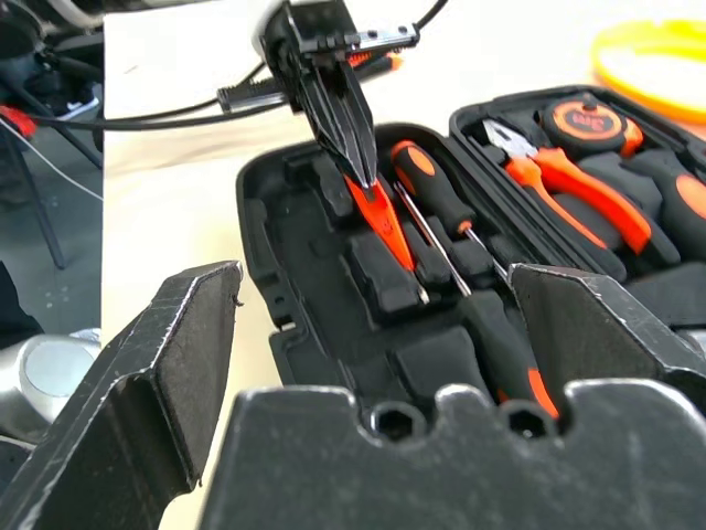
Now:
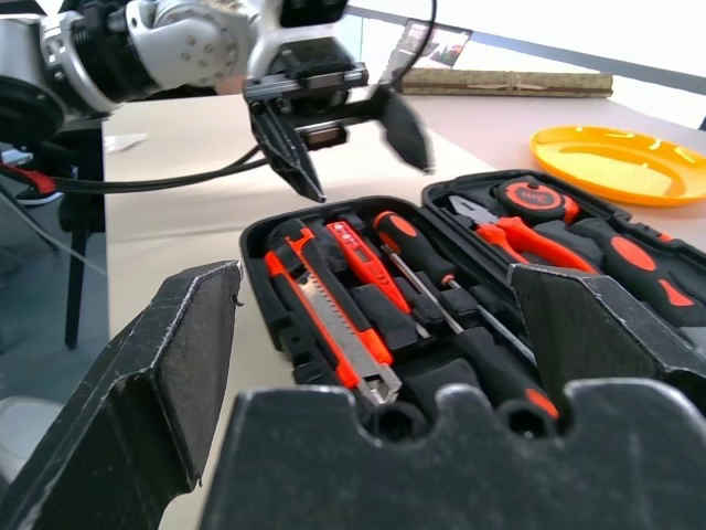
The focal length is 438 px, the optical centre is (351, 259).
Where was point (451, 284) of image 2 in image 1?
[468, 233]
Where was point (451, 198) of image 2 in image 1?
[486, 123]
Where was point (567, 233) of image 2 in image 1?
[621, 170]
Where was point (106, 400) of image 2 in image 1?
on the gripper
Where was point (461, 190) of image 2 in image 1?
[499, 113]
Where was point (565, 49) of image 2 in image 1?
out of view
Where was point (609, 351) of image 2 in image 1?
on the gripper
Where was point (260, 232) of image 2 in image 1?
[260, 168]
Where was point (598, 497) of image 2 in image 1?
on the gripper
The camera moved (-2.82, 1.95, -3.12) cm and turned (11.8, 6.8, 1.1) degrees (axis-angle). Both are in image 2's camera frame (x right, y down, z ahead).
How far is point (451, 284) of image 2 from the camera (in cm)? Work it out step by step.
Match in image 1: (468, 233)
Lens distortion: small
With the camera's turn undone = (468, 233) rotated by (-11.8, -6.8, -1.1) degrees = (415, 322)
Parallax in y = 322 - 284 = 38 px
Pixels from centre = 322 - 259 = 63 px
Depth = (focal length × move down - pixels from centre × move ahead) / parallax = (438 × 1.95 - 63 × (-3.12)) / 38 = (854.1 - (-196.56)) / 38 = 1050.66 / 38 = 27.6 cm
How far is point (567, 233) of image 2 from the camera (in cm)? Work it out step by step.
Match in image 1: (621, 170)
Lens distortion: small
With the camera's turn undone = (621, 170) rotated by (-11.8, -6.8, -1.1) degrees = (549, 260)
Parallax in y = 260 - 233 = 27 px
Pixels from centre = 260 - 259 = 1 px
Depth = (focal length × move down - pixels from centre × move ahead) / parallax = (438 × 1.95 - 1 × (-3.12)) / 27 = (854.1 - (-3.12)) / 27 = 857.22 / 27 = 31.7 cm
